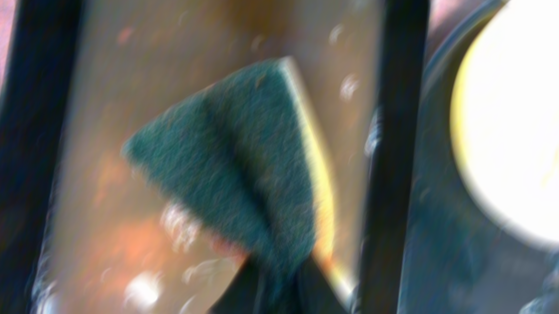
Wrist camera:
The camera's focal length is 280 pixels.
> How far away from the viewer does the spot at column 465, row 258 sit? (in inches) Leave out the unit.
8.0
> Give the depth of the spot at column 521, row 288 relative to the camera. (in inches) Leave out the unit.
8.4
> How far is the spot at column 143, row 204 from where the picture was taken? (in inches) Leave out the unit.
6.2
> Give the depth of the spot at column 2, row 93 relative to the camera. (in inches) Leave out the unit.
5.0
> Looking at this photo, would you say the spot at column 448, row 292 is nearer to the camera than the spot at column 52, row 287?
No.
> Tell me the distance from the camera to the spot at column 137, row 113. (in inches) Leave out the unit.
6.2
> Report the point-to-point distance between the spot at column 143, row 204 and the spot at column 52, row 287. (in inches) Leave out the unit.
2.4
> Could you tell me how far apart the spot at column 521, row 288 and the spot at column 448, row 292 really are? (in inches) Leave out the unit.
2.6
